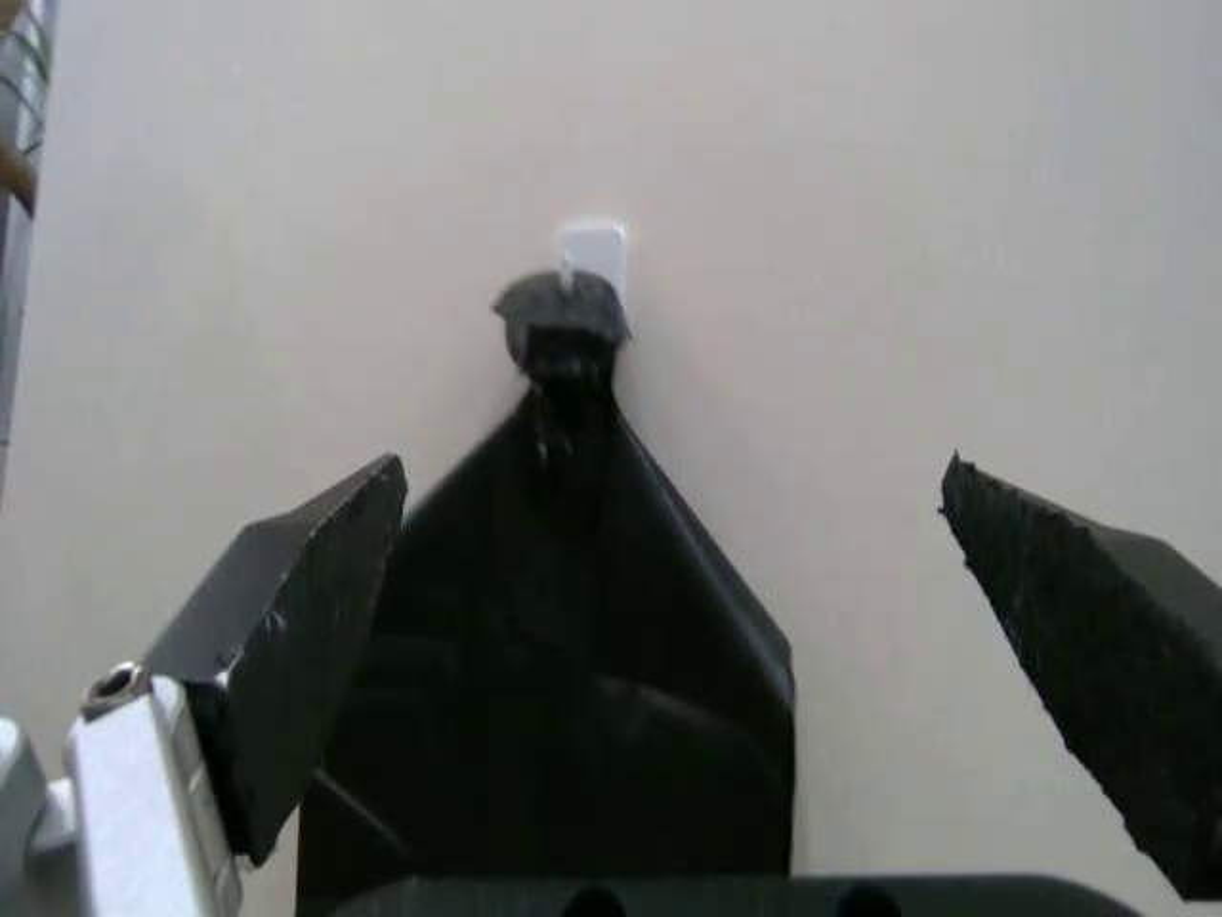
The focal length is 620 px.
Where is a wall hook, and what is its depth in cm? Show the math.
Location: (592, 251)
Edge pixels: (560, 259), (627, 263)
Size in pixels = sqrt((627 - 560)^2 + (263 - 259)^2) = 67 px
Physical size: about 4.5 cm
Distance from the camera = focal length * physical size / size in pixels = 620 * 4.5 / 67 = 41.6 cm
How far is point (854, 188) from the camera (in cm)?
34.9
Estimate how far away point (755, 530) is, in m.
0.354
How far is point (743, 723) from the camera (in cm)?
30.5
